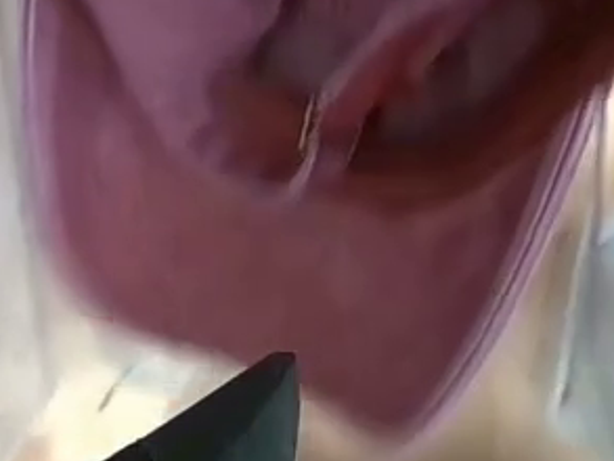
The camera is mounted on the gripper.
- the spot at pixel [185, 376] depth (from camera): 26.5cm
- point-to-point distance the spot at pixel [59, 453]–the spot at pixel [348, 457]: 11.0cm
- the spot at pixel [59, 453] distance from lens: 27.0cm
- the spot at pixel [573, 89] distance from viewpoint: 14.3cm
